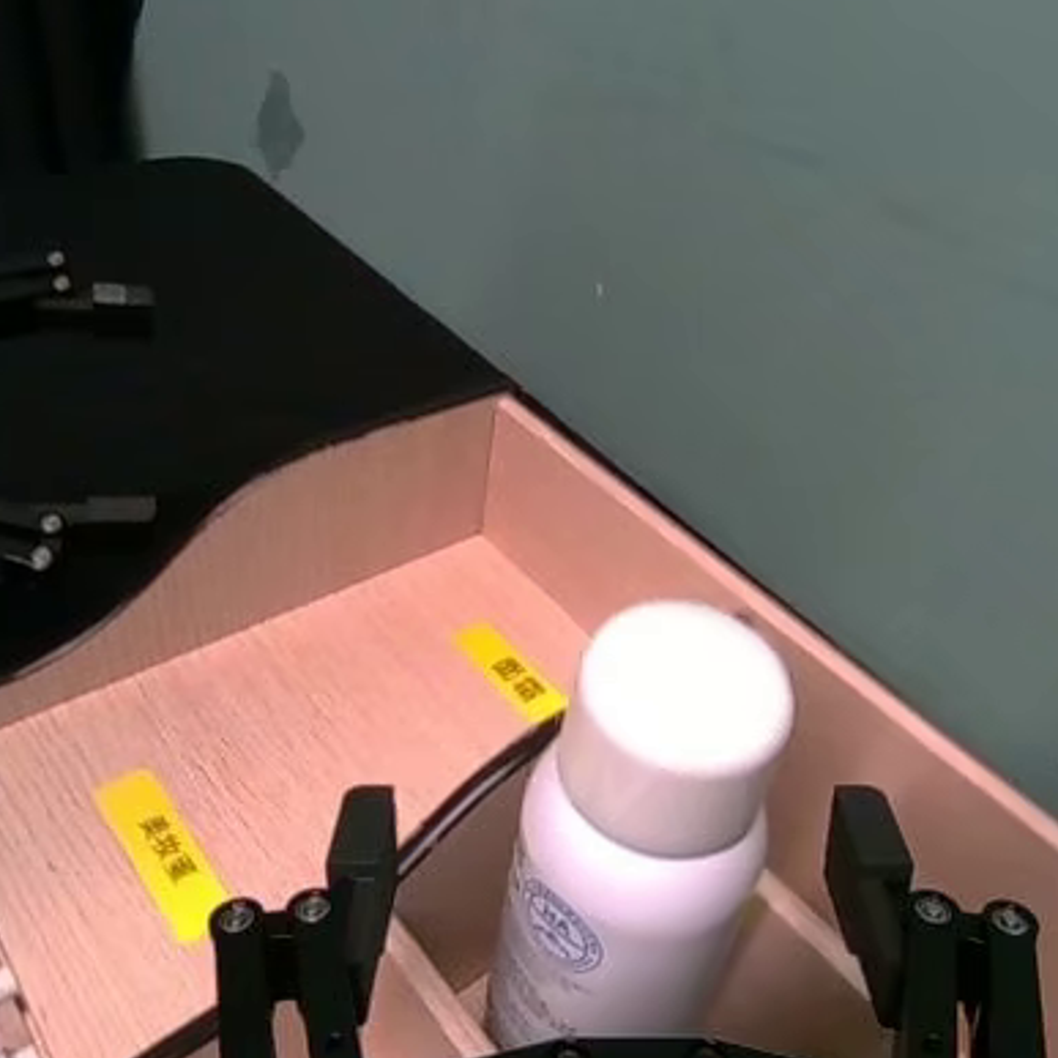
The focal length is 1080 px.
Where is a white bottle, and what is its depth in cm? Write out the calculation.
Pixel: (641, 843)
Opposite edges: (524, 810), (763, 857)
Size in pixels = √((763 − 524)² + (857 − 810)²) = 244 px
Real size ≈ 4.1 cm
Depth = focal length × real size ÷ size in pixels = 1080 × 4.1 ÷ 244 = 18.1 cm
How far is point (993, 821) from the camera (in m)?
0.229
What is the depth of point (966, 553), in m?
0.413
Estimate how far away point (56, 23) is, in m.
0.845
